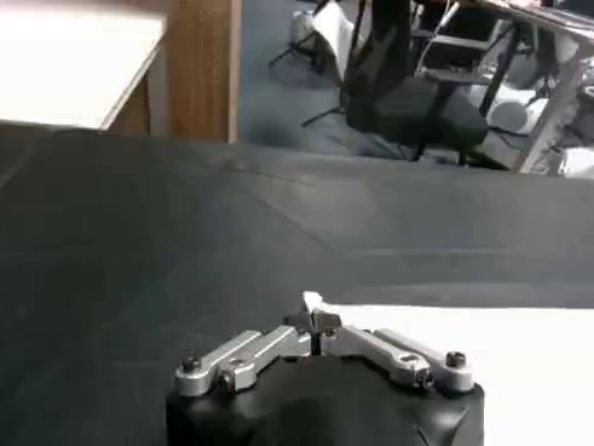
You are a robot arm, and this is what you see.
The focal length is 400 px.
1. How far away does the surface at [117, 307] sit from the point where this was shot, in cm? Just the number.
22.6
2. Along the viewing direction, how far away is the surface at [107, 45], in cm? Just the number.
58.7
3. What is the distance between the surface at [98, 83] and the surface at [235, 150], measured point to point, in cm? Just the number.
23.3
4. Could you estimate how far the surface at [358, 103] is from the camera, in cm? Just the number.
150.0
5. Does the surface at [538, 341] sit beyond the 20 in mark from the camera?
No
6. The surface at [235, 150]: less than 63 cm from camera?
Yes
